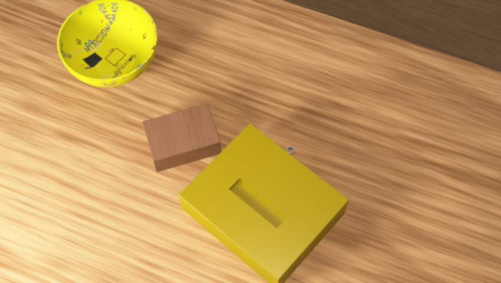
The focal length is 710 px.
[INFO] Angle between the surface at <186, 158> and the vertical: 0°
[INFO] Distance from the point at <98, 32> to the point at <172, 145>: 203 mm
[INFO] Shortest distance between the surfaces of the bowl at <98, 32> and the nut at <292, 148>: 195 mm
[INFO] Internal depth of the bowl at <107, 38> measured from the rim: 49 mm
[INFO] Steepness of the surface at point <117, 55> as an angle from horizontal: 0°
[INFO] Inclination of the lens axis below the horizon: 63°
